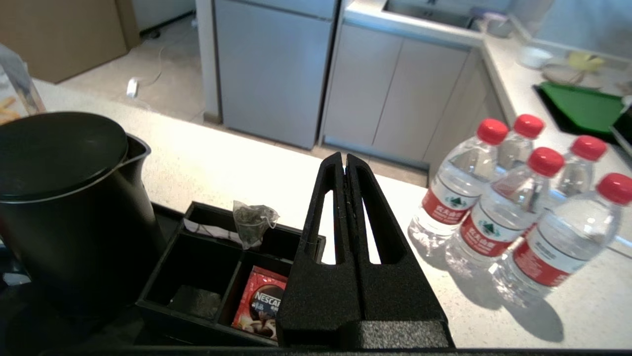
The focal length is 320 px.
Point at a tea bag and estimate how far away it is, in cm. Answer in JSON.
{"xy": [253, 221], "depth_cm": 33.0}
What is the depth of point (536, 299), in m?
0.418
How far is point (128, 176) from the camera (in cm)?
29.0
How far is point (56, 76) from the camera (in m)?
2.196
